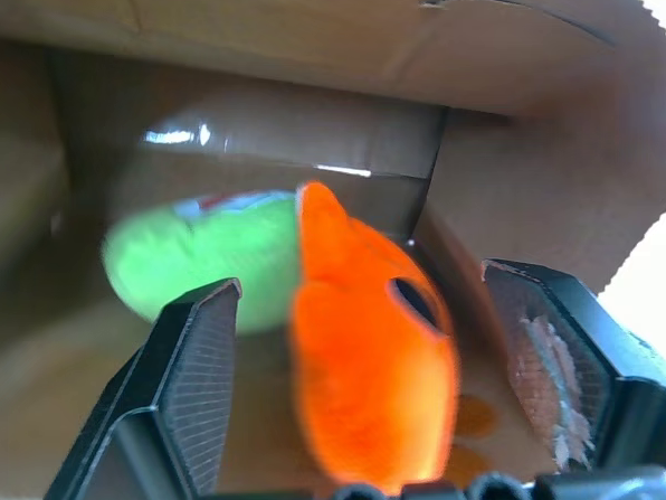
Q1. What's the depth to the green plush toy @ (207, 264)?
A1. 17.2 cm

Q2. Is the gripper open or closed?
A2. The gripper is open, with a wide gap between its two fingers.

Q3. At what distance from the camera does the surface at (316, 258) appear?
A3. 15.8 cm

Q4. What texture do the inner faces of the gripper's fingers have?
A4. Fine ridged or grid-like lines

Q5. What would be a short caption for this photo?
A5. Soft toys in a cardboard box

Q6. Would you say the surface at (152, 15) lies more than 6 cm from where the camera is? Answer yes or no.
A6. yes

